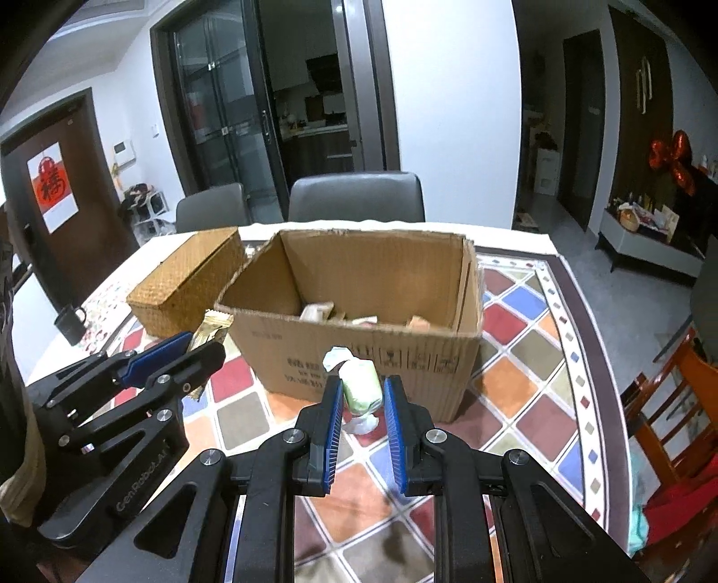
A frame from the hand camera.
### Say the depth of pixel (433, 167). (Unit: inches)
About 46.9 inches.

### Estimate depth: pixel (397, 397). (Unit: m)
The camera is 0.101 metres from pixel (397, 397).

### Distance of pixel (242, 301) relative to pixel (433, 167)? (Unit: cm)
I'd say 123.4 centimetres.

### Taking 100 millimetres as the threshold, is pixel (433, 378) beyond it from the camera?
yes

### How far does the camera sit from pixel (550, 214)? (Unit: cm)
It's 226.4 centimetres away.

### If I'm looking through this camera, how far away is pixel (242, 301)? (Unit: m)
Maybe 0.272 metres.

